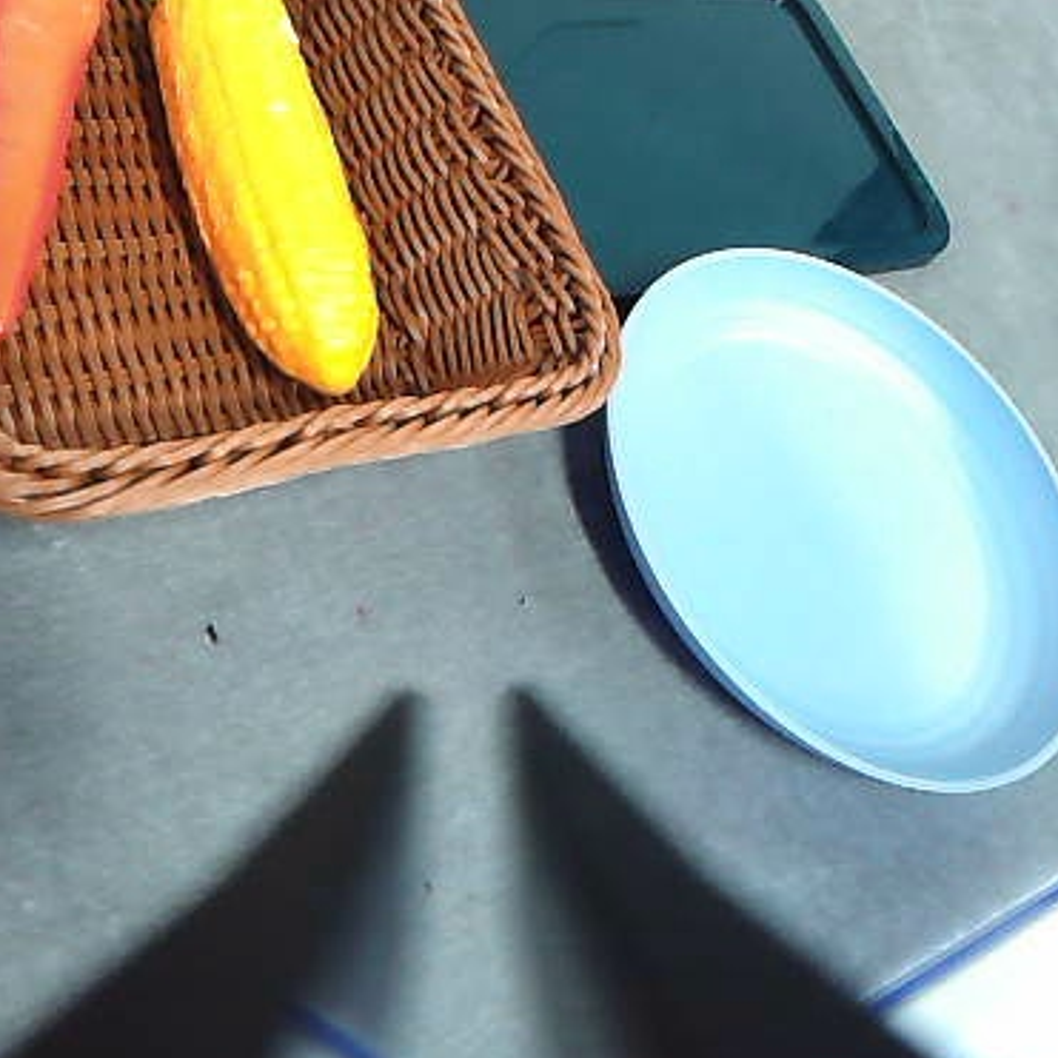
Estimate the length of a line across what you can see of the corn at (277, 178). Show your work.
True size ≈ 4.2 cm
Opposite edges: (195, 205), (339, 159)
Size in the image = √((339 - 195)² + (205 - 159)²) = 151 px
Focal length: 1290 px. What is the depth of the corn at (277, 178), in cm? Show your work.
Distance = focal length · true size / size in the image = 1290 · 4.2 / 151 = 35.9 cm
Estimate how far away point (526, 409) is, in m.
0.35
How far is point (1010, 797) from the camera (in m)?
0.44
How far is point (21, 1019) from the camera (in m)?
0.28
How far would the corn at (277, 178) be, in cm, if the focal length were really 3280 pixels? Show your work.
Distance = focal length · true size / size in the image = 3280 · 4.2 / 151 = 91.2 cm
